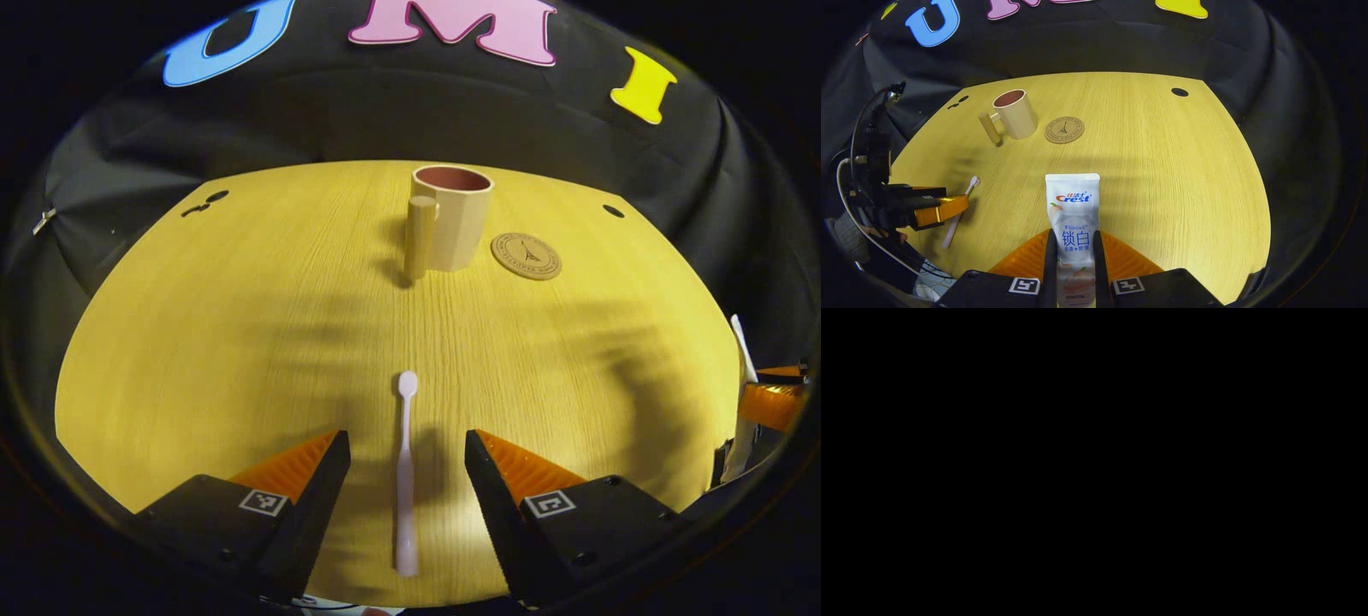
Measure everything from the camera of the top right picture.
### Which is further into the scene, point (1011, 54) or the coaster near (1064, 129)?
Point (1011, 54)

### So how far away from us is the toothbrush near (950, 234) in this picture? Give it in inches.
8.8 inches

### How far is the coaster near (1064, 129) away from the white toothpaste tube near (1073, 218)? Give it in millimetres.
302 millimetres

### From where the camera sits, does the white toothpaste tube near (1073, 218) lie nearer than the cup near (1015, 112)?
Yes

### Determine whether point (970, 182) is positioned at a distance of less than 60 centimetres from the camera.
Yes

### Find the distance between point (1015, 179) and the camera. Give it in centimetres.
31.7 centimetres

